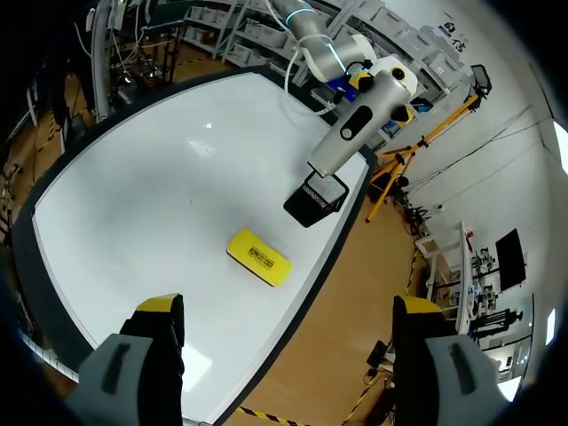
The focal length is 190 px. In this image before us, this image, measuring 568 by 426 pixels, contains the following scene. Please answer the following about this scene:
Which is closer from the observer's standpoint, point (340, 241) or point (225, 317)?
point (225, 317)

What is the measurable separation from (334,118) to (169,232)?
2.251 feet

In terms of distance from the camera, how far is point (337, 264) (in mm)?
1362

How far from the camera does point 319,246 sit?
1.285ft

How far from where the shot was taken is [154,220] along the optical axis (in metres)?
0.261

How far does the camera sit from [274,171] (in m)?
0.415

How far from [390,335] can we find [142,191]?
2032mm

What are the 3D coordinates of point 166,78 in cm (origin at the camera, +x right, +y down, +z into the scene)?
(-127.7, -145.2, 122.5)

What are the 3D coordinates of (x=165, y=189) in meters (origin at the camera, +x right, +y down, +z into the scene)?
(-0.226, -0.051, 0.288)

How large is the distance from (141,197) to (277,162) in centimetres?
30.7

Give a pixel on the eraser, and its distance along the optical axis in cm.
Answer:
(258, 257), 29.6 cm

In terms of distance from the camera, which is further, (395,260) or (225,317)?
(395,260)

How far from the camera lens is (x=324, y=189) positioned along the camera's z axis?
36.2 centimetres

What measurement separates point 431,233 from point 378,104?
311.4 cm

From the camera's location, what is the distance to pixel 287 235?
367 millimetres

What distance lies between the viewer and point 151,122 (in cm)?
31.5

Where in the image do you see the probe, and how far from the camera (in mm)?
[351,133], 215 mm

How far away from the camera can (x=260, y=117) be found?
47.0 centimetres

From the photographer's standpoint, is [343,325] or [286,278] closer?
[286,278]

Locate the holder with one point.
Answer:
[315, 200]
